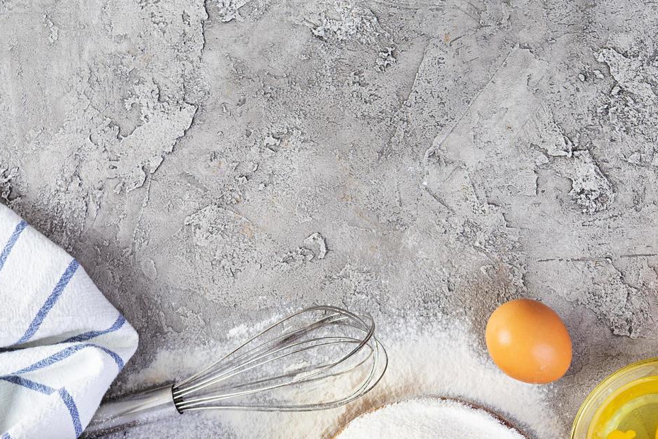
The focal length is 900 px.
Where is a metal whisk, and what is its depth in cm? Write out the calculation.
Pixel: (269, 374)
Endpoints: (83, 432), (381, 344)
Span in pixels = √((381 - 83)² + (432 - 344)²) = 311 px
Real span ≈ 20.0 cm
Depth = focal length × real span / span in pixels = 900 × 20.0 / 311 = 57.9 cm
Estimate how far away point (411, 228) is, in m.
0.58
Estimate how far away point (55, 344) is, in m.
0.56
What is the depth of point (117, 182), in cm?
59.0
